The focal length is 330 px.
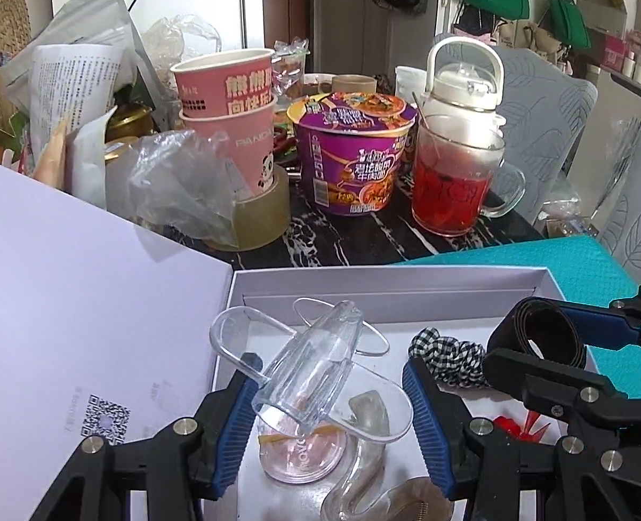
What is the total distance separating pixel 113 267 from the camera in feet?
0.468

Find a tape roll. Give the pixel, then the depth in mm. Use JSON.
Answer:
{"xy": [262, 215], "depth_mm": 300}

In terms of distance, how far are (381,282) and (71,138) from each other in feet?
0.808

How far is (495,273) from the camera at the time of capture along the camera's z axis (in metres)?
0.199

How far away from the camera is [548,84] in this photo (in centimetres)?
45.4

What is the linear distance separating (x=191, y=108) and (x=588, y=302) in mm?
391

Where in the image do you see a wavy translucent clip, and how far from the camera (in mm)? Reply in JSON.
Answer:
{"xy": [379, 514], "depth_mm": 112}

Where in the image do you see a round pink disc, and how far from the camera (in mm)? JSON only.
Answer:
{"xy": [302, 455], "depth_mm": 157}

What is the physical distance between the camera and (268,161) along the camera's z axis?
28.2 centimetres

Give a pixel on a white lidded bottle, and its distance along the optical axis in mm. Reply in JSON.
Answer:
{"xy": [465, 81], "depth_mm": 293}

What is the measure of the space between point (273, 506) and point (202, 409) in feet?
0.359

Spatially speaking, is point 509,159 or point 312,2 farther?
point 312,2

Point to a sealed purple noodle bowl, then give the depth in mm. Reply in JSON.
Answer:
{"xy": [352, 151], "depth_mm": 288}

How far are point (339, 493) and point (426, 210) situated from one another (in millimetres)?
266

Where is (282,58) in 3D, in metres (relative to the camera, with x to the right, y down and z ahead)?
(-0.069, -0.362, 0.505)

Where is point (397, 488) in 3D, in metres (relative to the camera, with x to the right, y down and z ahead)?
(0.035, 0.104, 0.120)

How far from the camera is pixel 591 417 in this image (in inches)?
2.51

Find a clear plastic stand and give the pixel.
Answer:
(309, 360)

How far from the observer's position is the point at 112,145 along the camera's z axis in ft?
0.863

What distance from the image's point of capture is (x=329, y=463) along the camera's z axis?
15.7 cm

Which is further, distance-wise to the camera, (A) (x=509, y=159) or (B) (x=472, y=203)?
(A) (x=509, y=159)

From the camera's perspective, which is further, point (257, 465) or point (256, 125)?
point (256, 125)

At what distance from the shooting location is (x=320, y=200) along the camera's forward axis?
34.5 centimetres
